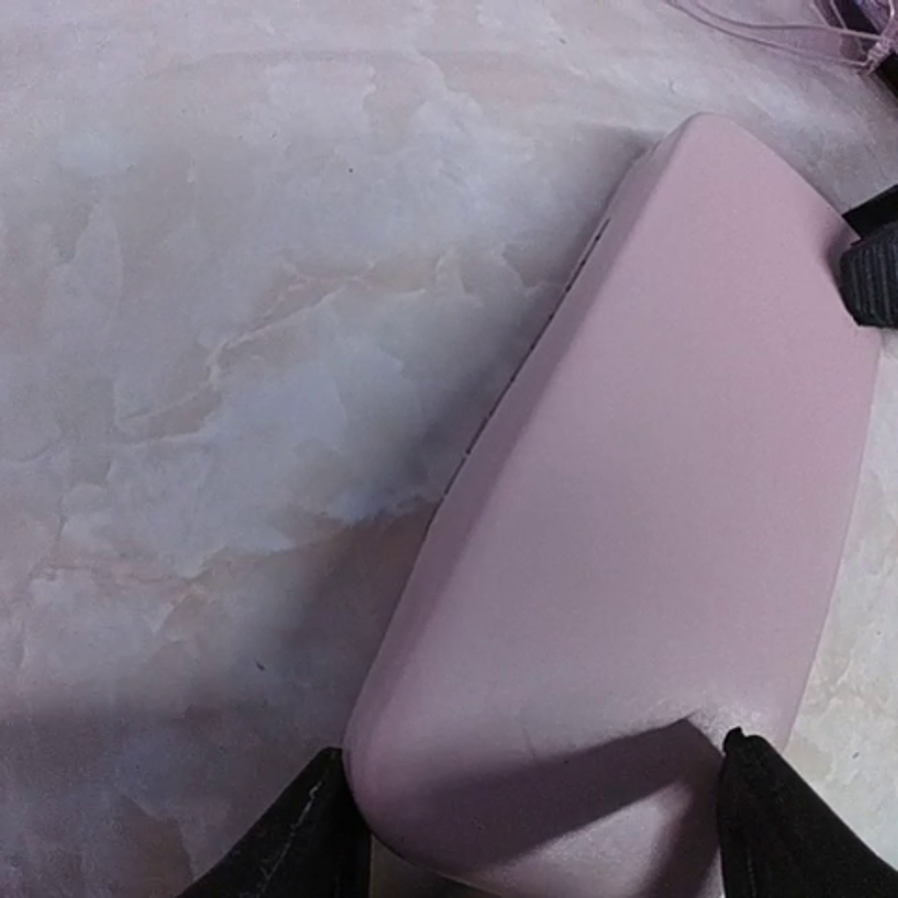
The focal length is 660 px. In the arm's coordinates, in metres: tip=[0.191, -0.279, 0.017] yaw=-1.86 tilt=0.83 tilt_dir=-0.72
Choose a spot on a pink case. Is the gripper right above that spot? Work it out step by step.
Pink case: pixel (620, 588)
Going straight down, the gripper lands at: (541, 777)
Offset right in the picture ≈ 0.007 m
Offset up in the picture ≈ 0.028 m
Picture right, in the arm's axes = (cos(yaw), sin(yaw)) = (cos(-1.86), sin(-1.86)) = (-0.285, -0.958)
Picture up, in the arm's axes = (-sin(yaw), cos(yaw)) = (0.958, -0.285)
Move = offset right × picture right + offset up × picture up = 0.007 × (-0.285, -0.958) + 0.028 × (0.958, -0.285) = (0.025, -0.015) m
New position = tip + move = (0.191, -0.279) + (0.025, -0.015) = (0.216, -0.294) m
Length of the move = √(0.025² + (-0.015)²) = 0.029 m
Lined up (within 0.02 m)? 0.029 ≥ 0.02, so no
